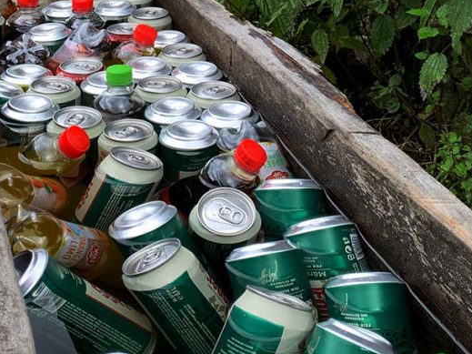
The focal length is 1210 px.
Q1. Of the green and white can design at pixel (x=84, y=308) and the clear plastic bottle at pixel (x=55, y=150), which sits deeper in the scene?
A1. The clear plastic bottle

Q2. Find the real distance, not the image one, between the plastic bottle at pixel (x=220, y=176) and the green beer can at pixel (x=387, y=321). Report lengths in mm.
A2. 293 mm

Q3. between the plastic bottle at pixel (x=220, y=176) and the green beer can at pixel (x=387, y=321) which is further from camera
A3. The plastic bottle

